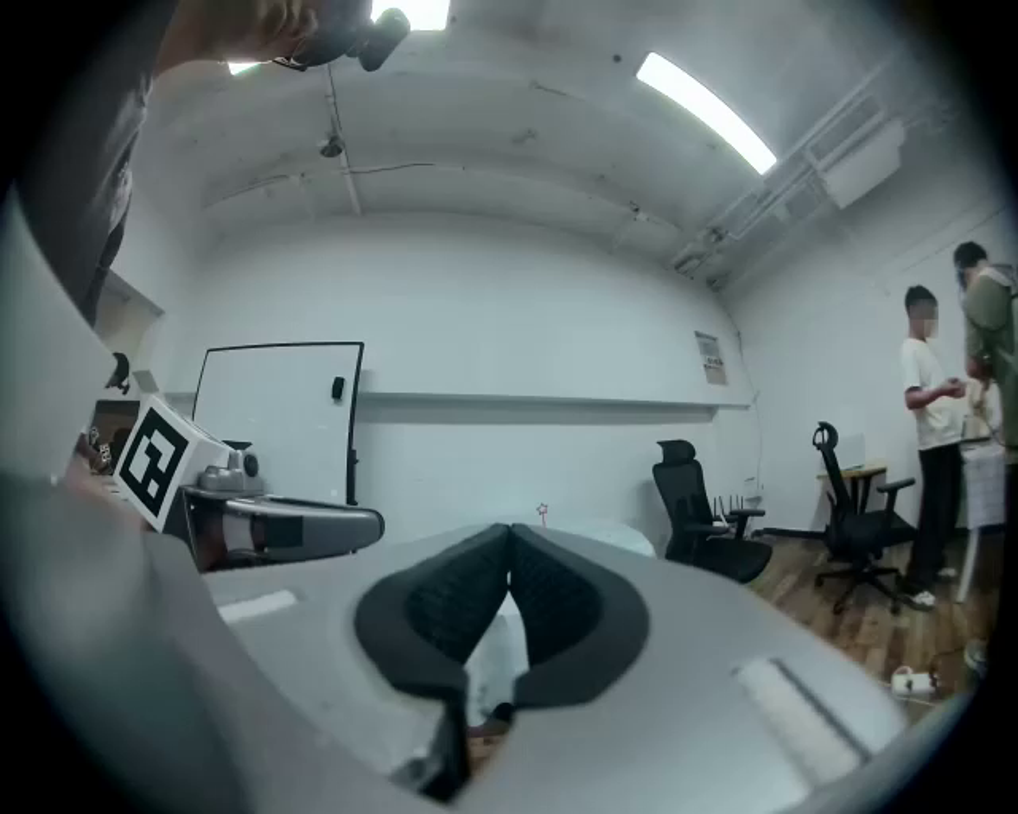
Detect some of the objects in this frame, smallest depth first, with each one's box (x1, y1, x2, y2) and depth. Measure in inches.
1. black office chair: [652, 440, 771, 583]; 52.7 in
2. wall poster: [695, 332, 729, 386]; 78.3 in

